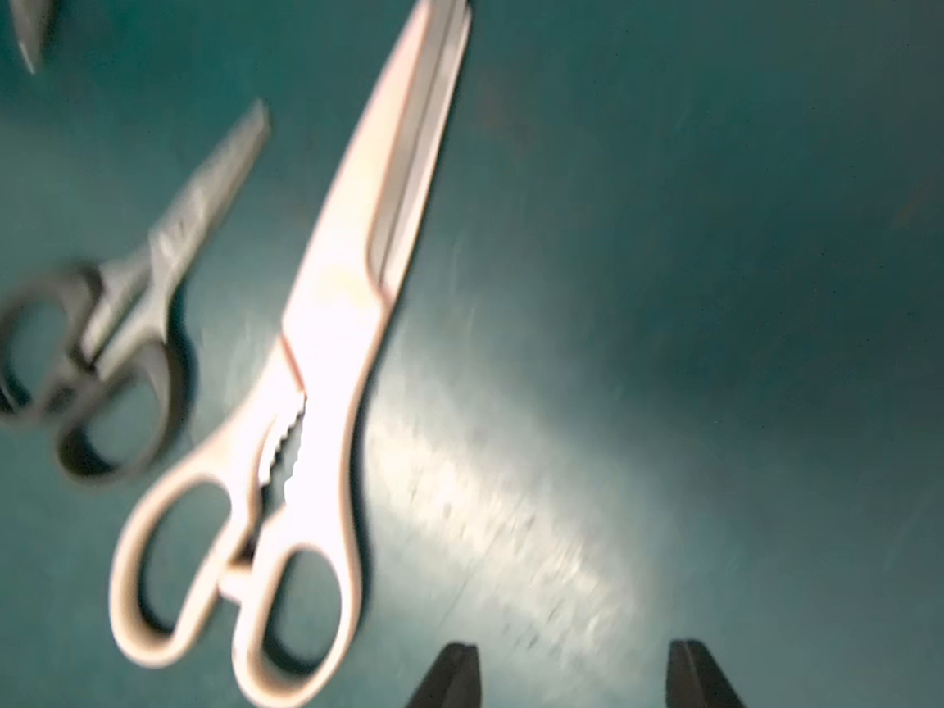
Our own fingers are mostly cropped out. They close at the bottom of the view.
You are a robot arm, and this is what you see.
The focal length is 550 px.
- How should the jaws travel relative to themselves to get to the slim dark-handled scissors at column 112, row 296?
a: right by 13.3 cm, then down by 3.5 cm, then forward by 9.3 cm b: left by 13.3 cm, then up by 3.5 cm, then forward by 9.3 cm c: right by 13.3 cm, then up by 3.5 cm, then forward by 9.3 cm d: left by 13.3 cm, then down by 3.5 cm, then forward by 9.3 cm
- b
